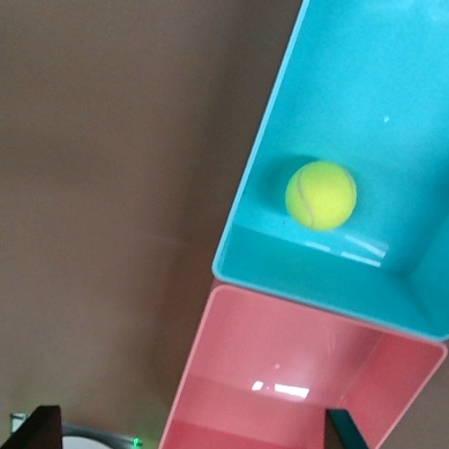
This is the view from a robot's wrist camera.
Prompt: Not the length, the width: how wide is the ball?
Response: 6.4 cm

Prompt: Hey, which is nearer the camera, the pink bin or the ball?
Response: the ball

